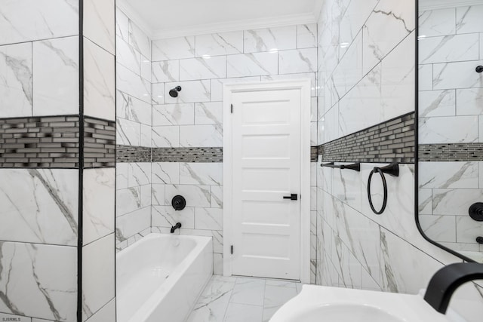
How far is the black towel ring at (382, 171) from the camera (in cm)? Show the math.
Opposite edges: (396, 162), (376, 214)
True size ≈ 20.9 cm
Apparent size = √((396 − 376)² + (214 − 162)²) = 56 px
Focal length ≈ 220 px
Distance from the camera = focal length × true size ÷ apparent size = 220 × 20.9 ÷ 56 = 82.1 cm
